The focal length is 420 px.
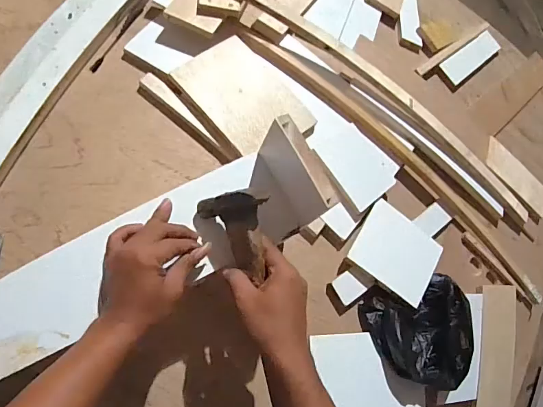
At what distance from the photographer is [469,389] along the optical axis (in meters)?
0.656

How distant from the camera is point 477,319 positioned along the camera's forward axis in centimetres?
69.0

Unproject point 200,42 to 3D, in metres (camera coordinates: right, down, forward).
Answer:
(-0.110, -0.283, 0.691)

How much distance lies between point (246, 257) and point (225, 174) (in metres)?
0.120

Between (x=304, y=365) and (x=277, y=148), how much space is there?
257 millimetres

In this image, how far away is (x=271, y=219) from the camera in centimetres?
52.8

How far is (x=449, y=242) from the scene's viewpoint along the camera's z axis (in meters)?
0.718

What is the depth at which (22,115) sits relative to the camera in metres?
0.569

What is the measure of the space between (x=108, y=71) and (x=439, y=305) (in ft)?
2.221

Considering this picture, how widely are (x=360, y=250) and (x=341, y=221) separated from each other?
5.5 centimetres

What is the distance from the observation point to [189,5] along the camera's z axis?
2.180ft

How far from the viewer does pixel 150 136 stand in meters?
0.646

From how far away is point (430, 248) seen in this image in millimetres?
680

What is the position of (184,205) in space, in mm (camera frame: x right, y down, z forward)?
(-105, 2, 501)

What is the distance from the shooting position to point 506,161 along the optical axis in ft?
2.645

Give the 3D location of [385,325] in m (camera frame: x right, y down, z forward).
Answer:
(0.185, 0.182, 0.629)
